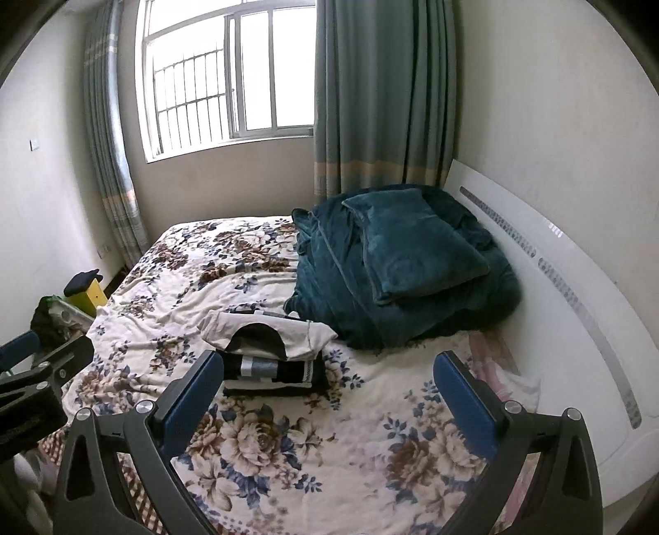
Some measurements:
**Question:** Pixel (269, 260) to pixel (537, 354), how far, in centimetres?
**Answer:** approximately 121.2 centimetres

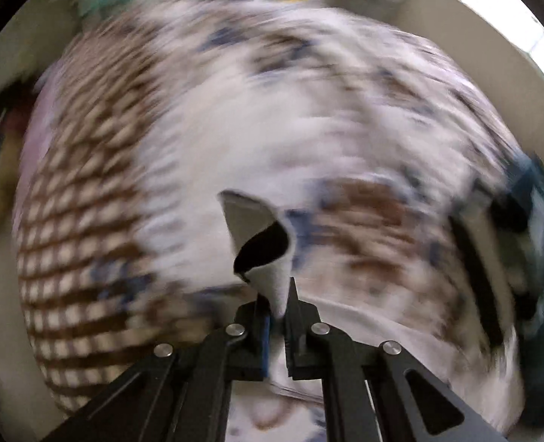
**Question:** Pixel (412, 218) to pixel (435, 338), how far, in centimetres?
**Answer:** approximately 16.3 centimetres

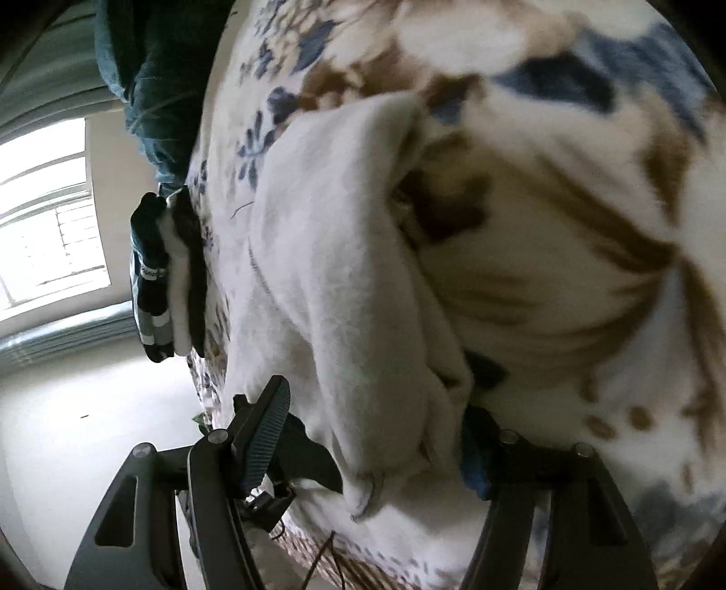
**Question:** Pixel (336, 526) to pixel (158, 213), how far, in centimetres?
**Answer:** approximately 56.1 centimetres

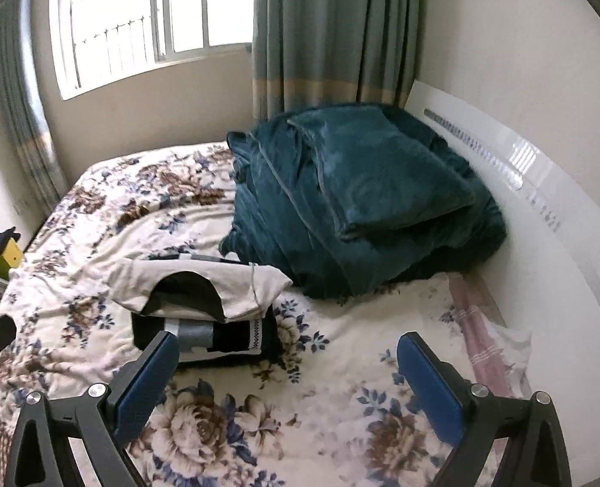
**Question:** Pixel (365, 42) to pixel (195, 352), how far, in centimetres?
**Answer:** approximately 154.9 centimetres

